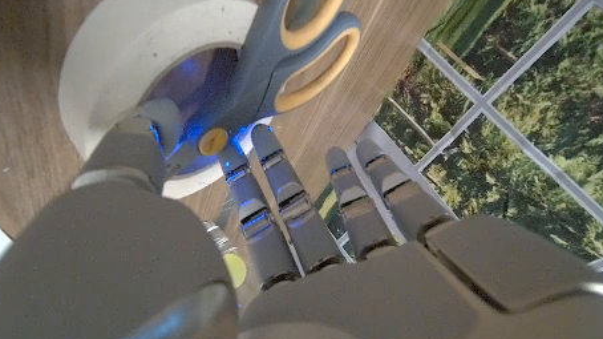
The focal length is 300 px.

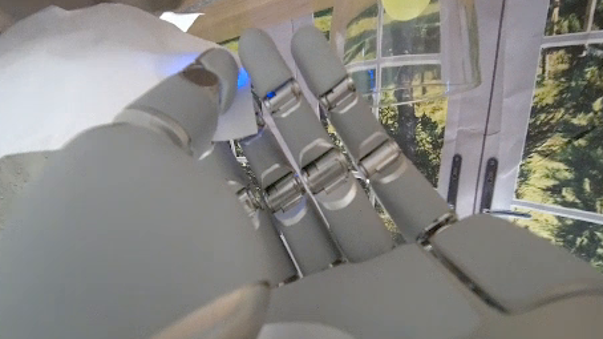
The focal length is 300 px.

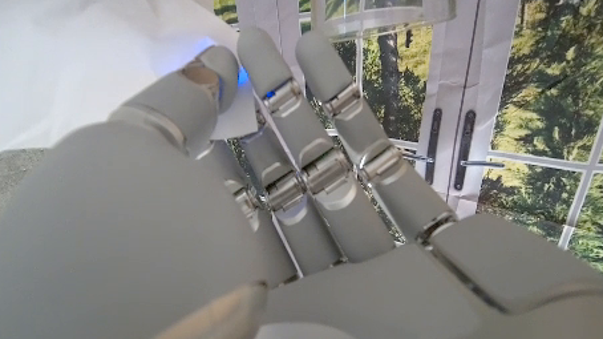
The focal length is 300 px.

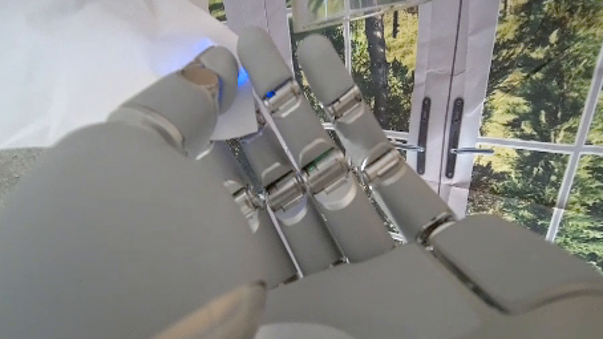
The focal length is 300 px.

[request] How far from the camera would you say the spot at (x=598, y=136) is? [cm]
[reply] 39.6 cm.
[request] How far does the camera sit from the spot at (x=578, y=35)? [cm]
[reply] 37.8 cm.
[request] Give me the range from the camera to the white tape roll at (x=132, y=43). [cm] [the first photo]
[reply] 10.5 cm.
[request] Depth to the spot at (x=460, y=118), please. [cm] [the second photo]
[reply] 45.8 cm.
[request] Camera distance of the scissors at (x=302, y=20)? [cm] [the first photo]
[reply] 15.4 cm.
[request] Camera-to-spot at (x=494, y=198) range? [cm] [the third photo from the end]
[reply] 45.0 cm.
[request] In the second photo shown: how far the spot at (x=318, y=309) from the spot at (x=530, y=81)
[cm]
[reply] 47.1 cm.
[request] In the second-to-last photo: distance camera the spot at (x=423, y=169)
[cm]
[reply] 52.6 cm.
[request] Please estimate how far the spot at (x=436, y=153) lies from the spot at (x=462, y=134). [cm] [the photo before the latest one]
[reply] 4.8 cm.
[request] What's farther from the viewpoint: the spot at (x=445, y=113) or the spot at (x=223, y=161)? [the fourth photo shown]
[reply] The spot at (x=445, y=113).
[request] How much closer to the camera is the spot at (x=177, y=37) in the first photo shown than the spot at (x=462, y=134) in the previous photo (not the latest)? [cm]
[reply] 35.8 cm.
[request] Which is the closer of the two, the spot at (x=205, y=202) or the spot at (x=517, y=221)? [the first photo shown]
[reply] The spot at (x=205, y=202).
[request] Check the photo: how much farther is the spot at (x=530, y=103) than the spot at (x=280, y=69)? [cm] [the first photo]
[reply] 18.5 cm.
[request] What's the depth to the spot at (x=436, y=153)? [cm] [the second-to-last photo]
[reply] 50.5 cm.
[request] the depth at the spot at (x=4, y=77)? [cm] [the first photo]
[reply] 10.4 cm.
